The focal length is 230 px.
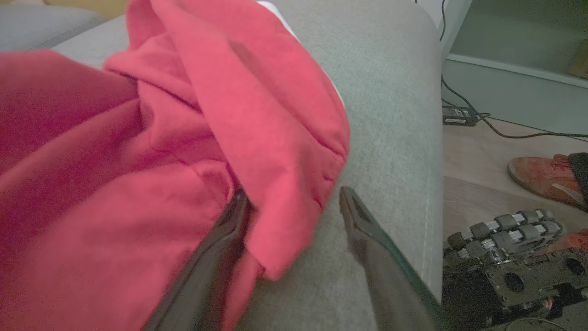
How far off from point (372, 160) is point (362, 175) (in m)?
0.017

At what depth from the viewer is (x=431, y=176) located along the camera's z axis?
0.162 meters

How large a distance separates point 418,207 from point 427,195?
0.014 m

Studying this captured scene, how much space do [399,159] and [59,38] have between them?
2.238 ft

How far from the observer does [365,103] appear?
7.51 inches

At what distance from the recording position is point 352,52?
0.236 m

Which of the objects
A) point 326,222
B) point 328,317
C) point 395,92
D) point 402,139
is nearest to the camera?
point 328,317

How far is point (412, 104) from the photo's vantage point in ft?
0.652

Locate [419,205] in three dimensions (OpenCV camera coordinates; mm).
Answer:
(82, 20, 146)

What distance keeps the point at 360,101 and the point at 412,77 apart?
7.9 centimetres

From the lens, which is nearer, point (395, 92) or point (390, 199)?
point (390, 199)

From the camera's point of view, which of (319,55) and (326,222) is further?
(319,55)

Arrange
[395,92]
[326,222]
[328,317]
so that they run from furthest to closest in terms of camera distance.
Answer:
1. [395,92]
2. [326,222]
3. [328,317]

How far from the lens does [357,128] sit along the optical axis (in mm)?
173

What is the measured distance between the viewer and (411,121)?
0.186 m

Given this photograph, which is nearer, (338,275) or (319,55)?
(338,275)

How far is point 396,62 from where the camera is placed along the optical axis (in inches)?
9.24

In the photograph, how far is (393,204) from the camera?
141mm

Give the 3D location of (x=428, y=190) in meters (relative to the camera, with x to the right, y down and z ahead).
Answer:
(0.094, 0.011, 0.155)

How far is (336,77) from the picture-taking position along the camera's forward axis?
0.209 meters

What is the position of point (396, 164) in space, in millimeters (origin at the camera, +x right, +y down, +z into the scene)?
(73, -7, 159)

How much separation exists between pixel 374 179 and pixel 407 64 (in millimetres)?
164
